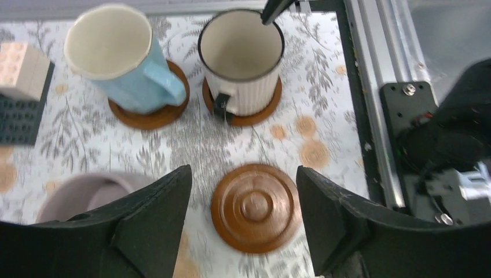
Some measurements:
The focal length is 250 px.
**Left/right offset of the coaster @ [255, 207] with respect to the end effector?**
right 1.3 centimeters

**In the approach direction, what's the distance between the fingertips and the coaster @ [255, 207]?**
5.3 centimeters

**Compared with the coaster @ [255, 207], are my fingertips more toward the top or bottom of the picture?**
top

